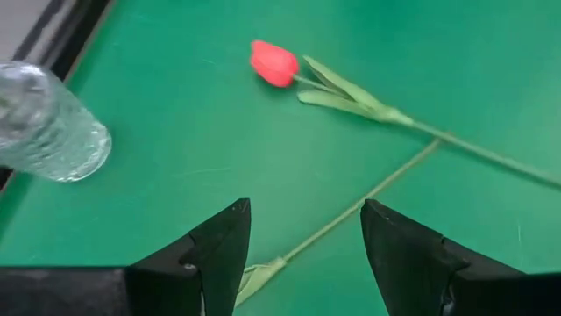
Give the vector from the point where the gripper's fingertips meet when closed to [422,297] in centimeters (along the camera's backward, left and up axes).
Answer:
(4.1, -2.4, -1.4)

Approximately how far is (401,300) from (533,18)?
36.5 centimetres

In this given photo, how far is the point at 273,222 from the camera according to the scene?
0.23m

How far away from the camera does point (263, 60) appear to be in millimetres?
262

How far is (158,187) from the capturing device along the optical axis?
244mm

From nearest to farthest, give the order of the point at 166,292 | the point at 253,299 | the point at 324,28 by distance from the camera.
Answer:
1. the point at 166,292
2. the point at 253,299
3. the point at 324,28

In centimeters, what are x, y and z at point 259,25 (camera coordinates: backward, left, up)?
(-30.7, 2.6, 14.6)

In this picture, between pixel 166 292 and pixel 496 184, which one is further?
pixel 496 184

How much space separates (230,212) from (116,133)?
23.0 cm

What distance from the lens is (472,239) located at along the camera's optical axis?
0.22 meters

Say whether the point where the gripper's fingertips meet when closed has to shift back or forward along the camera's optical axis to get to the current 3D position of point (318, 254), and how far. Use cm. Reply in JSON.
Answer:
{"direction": "forward", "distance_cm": 10.9}

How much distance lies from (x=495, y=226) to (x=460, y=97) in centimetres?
11.8

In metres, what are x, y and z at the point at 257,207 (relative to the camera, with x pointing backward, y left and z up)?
(-0.234, 0.021, -0.038)

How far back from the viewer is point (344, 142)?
0.826 feet

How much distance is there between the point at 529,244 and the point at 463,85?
0.480 feet

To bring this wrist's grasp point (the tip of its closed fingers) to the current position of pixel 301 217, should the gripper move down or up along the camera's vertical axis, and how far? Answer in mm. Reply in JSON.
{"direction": "down", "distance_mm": 26}

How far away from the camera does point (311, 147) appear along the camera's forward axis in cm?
25.1

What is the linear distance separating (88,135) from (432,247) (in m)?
0.25

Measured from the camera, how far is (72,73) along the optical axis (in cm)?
29.4

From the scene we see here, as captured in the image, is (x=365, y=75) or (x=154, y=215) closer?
(x=154, y=215)

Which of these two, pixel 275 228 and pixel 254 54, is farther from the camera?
pixel 254 54

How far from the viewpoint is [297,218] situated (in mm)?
230

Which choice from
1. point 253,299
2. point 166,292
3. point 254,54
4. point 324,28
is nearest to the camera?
point 166,292

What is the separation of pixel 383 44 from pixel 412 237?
10.56 inches

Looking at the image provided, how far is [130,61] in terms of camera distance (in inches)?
11.68

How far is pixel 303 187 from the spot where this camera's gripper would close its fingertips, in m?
0.13

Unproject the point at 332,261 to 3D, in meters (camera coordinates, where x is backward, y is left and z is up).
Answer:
(-0.216, -0.038, -0.076)
